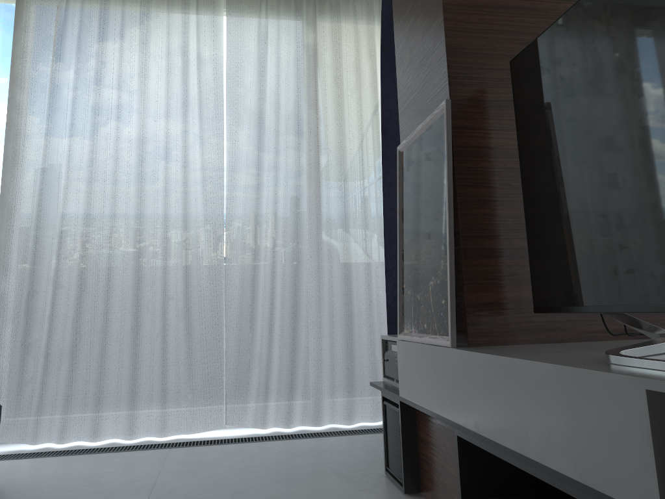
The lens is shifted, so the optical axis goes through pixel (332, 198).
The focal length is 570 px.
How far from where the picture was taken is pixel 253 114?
333 cm

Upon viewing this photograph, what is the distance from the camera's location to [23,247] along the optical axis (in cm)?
299

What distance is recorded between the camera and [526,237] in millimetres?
1532

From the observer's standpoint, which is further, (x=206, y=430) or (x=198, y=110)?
(x=198, y=110)

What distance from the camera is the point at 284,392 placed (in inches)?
120

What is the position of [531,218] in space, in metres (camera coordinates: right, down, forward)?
(0.53, 0.05, 1.51)

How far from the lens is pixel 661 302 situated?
1058mm

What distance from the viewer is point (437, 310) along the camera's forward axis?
1.67 metres

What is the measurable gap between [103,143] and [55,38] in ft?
2.09

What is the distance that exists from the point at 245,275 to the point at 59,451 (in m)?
1.20

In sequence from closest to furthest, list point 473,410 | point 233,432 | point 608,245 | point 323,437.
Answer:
point 608,245 < point 473,410 < point 323,437 < point 233,432

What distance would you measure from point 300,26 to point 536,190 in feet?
7.57

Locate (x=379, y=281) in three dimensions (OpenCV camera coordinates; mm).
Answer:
(270, 475, 3295)

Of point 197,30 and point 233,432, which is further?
point 197,30

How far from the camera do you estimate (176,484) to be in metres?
2.12

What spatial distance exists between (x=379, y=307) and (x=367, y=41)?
5.27ft

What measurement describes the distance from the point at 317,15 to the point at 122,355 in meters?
2.25

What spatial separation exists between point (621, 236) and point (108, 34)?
296 centimetres

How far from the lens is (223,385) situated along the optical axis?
3004mm

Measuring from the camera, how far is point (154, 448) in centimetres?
270

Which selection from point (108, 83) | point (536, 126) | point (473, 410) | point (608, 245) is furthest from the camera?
point (108, 83)

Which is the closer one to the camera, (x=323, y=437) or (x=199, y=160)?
(x=323, y=437)

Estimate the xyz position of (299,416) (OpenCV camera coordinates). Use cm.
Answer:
(-17, 116, 306)
